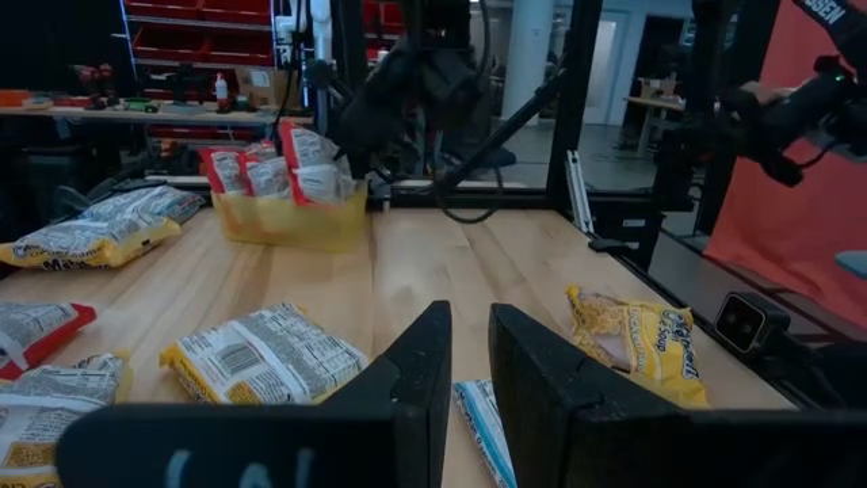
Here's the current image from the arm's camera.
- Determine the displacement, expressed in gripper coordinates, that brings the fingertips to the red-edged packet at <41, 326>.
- left 32.5 centimetres; down 12.0 centimetres; forward 20.5 centimetres
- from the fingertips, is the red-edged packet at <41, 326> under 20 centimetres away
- no
